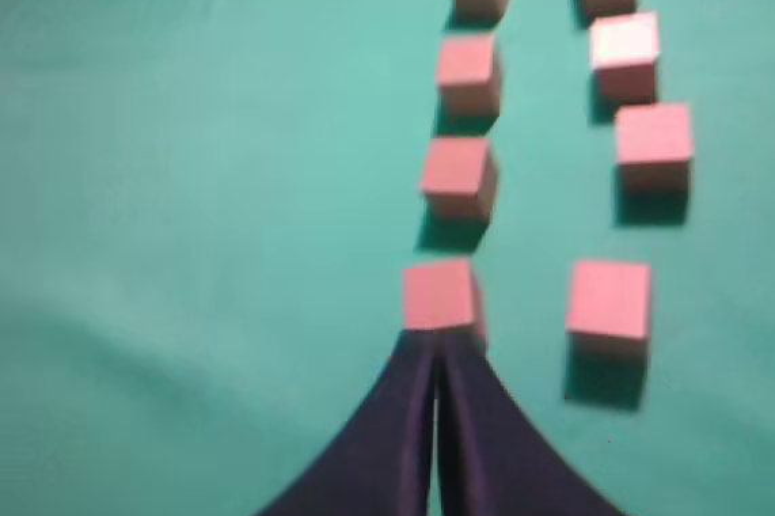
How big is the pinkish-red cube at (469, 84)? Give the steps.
Real size ≈ 4.3 cm
Edge pixels: (469, 35), (469, 116)
Size in the image = 116 - 35 = 81 px
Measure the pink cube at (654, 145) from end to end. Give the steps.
Real size ≈ 3.8 cm
Edge pixels: (652, 104), (657, 189)
Size in the image = √((657 - 652)² + (189 - 104)²) = 85 px
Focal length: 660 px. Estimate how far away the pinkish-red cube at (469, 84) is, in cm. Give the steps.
Distance = focal length × real size / size in the image = 660 × 4.3 / 81 = 35.0 cm
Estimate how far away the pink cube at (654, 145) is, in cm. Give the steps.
Distance = focal length × real size / size in the image = 660 × 3.8 / 85 = 29.5 cm
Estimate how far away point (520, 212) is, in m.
0.33
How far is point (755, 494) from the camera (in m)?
0.23
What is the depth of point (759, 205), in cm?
29.6
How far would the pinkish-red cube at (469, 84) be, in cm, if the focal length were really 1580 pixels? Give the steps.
Distance = focal length × real size / size in the image = 1580 × 4.3 / 81 = 83.9 cm
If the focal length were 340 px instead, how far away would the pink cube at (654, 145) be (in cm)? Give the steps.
Distance = focal length × real size / size in the image = 340 × 3.8 / 85 = 15.2 cm
